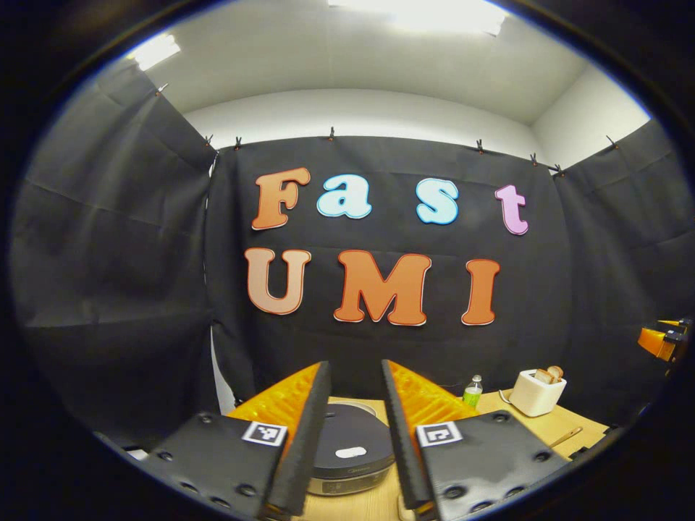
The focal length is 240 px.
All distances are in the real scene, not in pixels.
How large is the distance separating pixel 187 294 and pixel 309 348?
0.62m

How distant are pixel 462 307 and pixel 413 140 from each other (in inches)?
37.25

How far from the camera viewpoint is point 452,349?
845 mm

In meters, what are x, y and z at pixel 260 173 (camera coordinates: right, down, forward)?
(-0.447, -0.512, 1.062)

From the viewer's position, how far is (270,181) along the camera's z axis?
1047 millimetres

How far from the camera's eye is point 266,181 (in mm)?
1050

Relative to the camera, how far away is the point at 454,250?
90.5cm

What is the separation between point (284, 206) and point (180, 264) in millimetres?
570

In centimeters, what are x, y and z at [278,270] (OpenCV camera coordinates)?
(-30.4, 5.2, 98.6)

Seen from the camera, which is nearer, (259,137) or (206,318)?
(206,318)

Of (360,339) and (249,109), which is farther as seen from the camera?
(249,109)

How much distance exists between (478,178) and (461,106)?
3.313ft

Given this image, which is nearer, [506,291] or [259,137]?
[506,291]

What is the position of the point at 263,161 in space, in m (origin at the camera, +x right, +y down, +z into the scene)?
(-0.444, -0.596, 1.072)

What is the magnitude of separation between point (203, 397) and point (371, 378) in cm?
87.8

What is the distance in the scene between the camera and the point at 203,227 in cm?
101.4

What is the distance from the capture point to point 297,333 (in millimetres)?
938

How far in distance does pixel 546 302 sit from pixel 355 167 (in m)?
1.21

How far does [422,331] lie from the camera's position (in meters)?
0.87

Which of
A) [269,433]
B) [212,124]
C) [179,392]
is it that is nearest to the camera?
[269,433]

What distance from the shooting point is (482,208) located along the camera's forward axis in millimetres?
916

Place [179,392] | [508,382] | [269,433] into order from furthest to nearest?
[508,382]
[179,392]
[269,433]

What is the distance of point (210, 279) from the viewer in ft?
3.32
